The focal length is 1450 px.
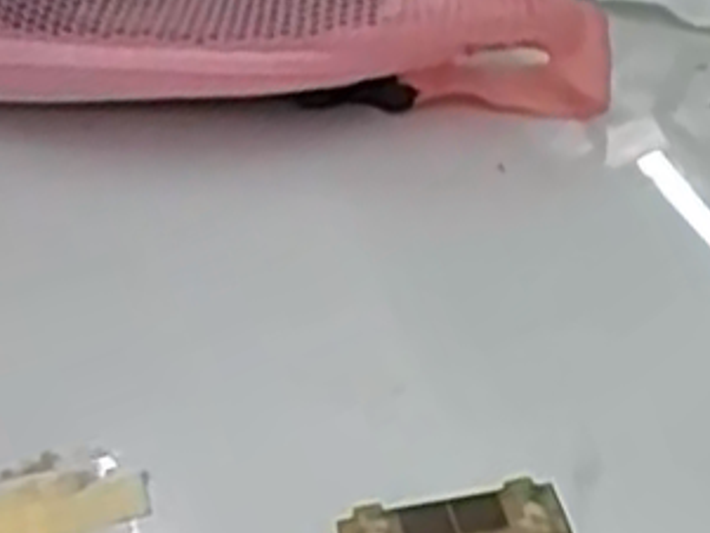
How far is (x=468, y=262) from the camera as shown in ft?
1.603

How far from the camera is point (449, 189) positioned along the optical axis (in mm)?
499

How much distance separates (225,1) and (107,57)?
0.160ft

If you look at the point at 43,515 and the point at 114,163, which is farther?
the point at 114,163

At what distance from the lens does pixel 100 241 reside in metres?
0.517

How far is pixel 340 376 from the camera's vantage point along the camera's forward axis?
0.493m

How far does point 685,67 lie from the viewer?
0.544 meters

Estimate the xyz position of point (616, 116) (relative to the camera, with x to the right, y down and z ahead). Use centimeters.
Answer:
(9.3, -5.3, 50.9)

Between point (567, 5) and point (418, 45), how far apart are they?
2.18 inches

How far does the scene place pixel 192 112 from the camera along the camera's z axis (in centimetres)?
50.7

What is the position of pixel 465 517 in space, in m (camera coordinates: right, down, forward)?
(0.025, 0.056, 0.322)

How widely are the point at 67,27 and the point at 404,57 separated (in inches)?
4.70

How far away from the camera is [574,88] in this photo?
0.511 m

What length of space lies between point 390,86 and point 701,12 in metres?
0.137

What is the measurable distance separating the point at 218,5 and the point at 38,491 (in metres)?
0.206

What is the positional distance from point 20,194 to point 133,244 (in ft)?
0.145

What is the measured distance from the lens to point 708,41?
555mm

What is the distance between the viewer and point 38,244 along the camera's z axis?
520 mm

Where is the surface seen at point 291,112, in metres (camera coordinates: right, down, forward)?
(-0.022, -0.054, 0.511)
